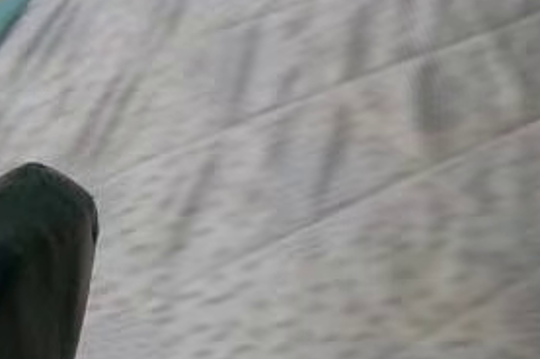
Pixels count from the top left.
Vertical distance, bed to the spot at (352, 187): 0.0 cm.
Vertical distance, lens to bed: 38.7 cm.
